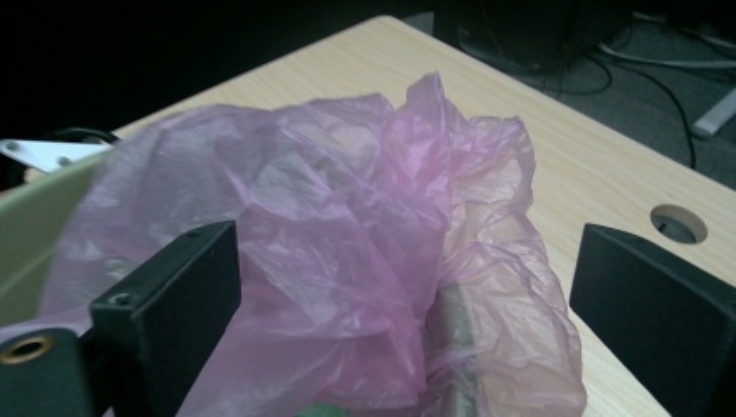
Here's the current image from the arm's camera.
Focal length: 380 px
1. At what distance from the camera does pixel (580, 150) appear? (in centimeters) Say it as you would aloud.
Forty-three centimetres
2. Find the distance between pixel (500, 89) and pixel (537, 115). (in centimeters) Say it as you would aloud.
Seven centimetres
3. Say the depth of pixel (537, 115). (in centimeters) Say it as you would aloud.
Forty-eight centimetres
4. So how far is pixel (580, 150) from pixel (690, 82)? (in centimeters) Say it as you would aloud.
One hundred fifty-seven centimetres
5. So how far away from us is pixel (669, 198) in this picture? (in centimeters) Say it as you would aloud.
Thirty-nine centimetres
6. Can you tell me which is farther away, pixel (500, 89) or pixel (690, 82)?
Pixel (690, 82)
